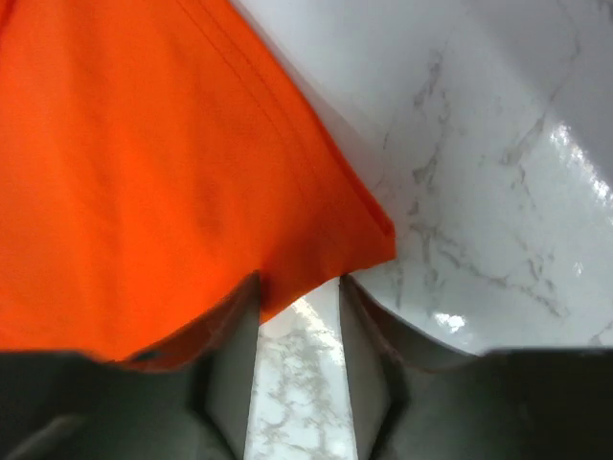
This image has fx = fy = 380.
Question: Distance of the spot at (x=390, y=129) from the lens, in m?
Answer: 0.125 m

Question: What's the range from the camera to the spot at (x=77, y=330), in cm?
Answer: 25.0 cm

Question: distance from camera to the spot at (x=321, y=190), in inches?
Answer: 5.6 in

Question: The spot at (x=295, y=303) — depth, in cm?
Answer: 16.9 cm

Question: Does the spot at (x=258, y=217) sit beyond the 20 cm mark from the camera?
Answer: No

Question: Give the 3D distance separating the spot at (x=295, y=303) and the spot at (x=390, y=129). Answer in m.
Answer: 0.086 m

